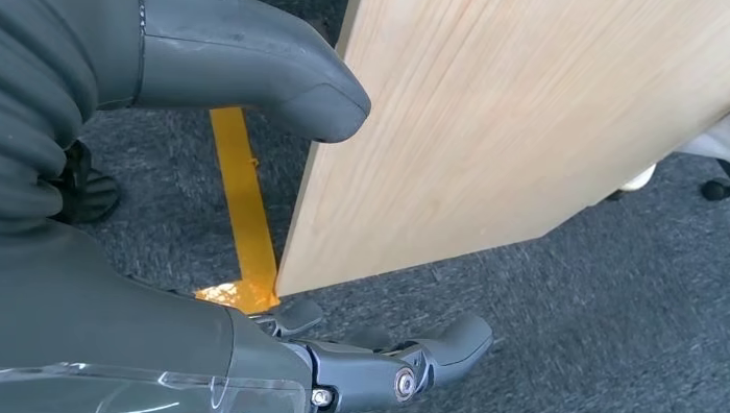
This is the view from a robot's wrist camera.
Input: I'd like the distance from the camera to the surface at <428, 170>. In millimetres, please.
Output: roughly 500 millimetres
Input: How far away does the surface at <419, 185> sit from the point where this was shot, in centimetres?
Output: roughly 52.9 centimetres
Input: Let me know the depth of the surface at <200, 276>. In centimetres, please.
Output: roughly 78.0 centimetres
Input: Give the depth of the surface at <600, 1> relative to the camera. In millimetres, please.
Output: roughly 323 millimetres
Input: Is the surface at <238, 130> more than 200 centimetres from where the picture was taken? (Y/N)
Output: N
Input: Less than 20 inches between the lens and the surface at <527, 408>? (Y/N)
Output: N
